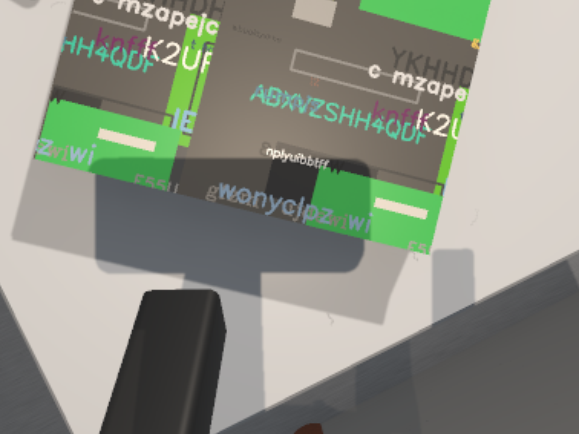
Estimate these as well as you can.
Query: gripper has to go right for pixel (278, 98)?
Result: No.
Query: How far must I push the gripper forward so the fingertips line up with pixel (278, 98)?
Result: About 0.142 m.
